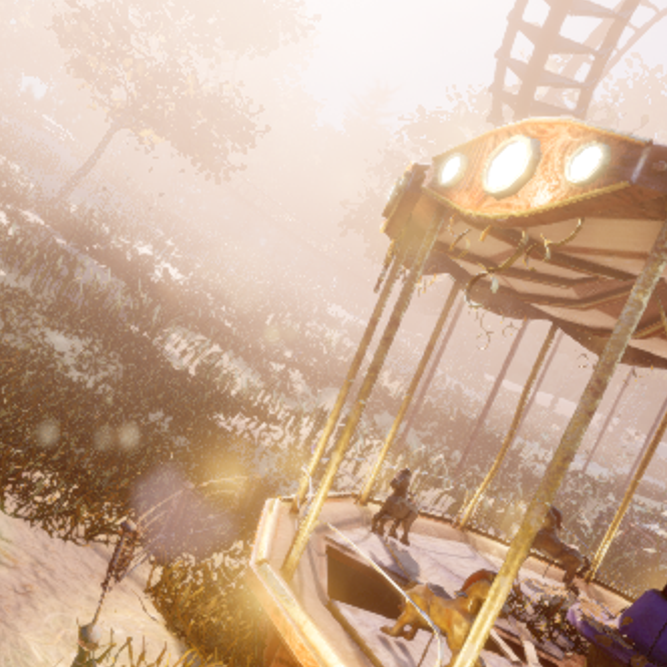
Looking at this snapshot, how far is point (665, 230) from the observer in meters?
3.84

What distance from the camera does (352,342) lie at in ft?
163

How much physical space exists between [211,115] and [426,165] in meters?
28.0

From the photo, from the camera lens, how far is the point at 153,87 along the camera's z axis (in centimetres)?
2942

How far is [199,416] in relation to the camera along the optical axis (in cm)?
1342

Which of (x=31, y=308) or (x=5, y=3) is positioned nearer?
(x=31, y=308)

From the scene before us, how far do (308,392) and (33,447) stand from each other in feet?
64.2

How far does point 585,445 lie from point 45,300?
62052mm

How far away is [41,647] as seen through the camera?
4198mm

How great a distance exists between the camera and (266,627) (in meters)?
6.50

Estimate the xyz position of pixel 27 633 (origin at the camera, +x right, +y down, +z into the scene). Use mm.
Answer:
(-2229, 2194, 4223)

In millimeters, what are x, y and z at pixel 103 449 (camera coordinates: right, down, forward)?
(-3501, 1751, 9176)

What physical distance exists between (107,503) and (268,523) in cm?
303

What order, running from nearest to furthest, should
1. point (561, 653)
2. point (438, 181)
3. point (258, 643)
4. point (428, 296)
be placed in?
point (438, 181) → point (258, 643) → point (561, 653) → point (428, 296)

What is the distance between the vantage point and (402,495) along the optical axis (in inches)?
300

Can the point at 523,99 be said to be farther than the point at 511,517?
No

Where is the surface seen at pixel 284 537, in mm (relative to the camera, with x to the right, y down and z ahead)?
(-532, 2087, 6449)

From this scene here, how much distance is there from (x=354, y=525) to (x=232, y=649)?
273cm

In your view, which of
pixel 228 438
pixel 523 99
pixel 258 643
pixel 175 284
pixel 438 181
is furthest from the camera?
pixel 175 284

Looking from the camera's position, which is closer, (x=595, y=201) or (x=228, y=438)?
(x=595, y=201)

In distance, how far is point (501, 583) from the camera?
3.83 meters

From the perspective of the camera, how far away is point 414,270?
17.9ft

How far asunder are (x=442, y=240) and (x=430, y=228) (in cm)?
167
